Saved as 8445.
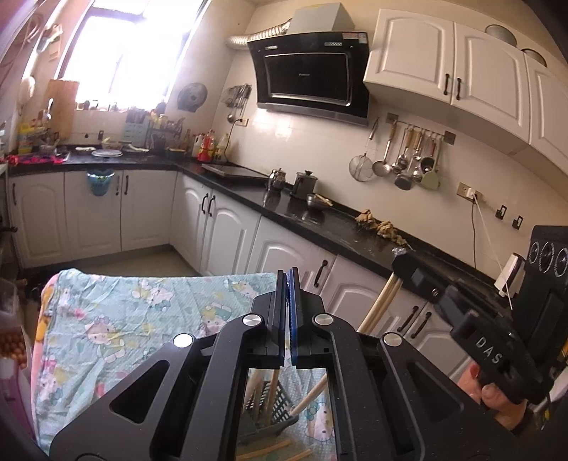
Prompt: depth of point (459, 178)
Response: 89.8 cm

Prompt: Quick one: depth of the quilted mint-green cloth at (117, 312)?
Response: 37.9 cm

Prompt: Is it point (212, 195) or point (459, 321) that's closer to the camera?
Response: Point (459, 321)

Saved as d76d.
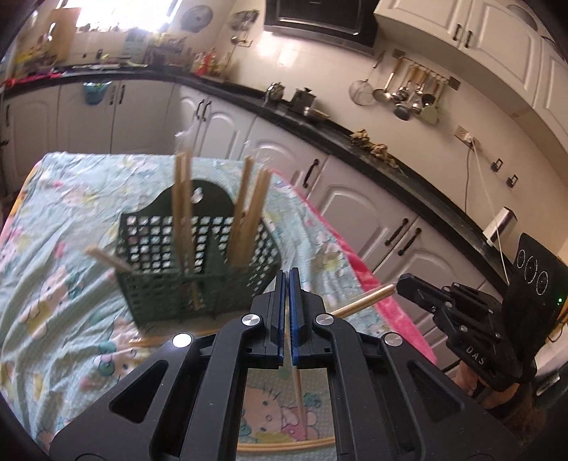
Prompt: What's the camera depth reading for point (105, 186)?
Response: 34.8 cm

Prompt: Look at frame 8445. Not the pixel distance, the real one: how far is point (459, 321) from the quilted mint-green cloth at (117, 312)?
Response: 59.5 cm

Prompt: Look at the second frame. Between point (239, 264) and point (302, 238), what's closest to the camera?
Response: Point (239, 264)

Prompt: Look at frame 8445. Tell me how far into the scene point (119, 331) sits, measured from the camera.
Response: 34.0 cm

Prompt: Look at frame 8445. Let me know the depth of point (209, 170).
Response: 130.9 cm

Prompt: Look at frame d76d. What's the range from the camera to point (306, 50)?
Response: 115.1 cm

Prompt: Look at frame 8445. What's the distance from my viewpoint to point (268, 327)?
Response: 7.5 cm

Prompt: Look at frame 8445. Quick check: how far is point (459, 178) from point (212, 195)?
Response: 141.3 cm

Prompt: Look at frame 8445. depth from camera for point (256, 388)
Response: 25.2 cm

